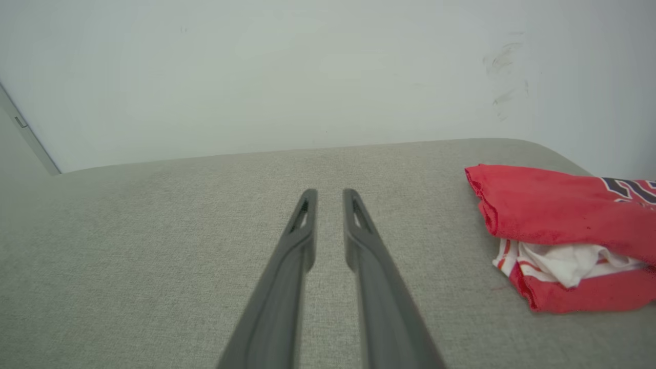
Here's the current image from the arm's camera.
What depth would a depth sensor at the camera report for the garment at column 553, row 210?
A) 0.21 m
B) 0.33 m
C) 0.14 m
Answer: A)
How far into the scene is the spot at pixel column 119, row 26, counting from the camera?
A) 0.60 m
B) 0.07 m
C) 0.14 m
D) 0.29 m
Answer: A)
Tell me how far into the scene the spot at pixel column 172, row 349 sits, measured from the camera.
A) 0.19 m
B) 0.13 m
Answer: A)
Could you check which is nearer to the camera, the spot at pixel column 474, row 322 or the spot at pixel column 285, row 163?
A) the spot at pixel column 474, row 322
B) the spot at pixel column 285, row 163
Answer: A)
Say whether the spot at pixel column 354, row 173 is located less than 0.7 m from the camera that shot this.
A) Yes
B) No
Answer: A)
Tell me how far into the scene the spot at pixel column 47, row 166 sits, measured from the camera.
A) 0.18 m
B) 0.08 m
C) 0.84 m
D) 0.39 m
Answer: C)
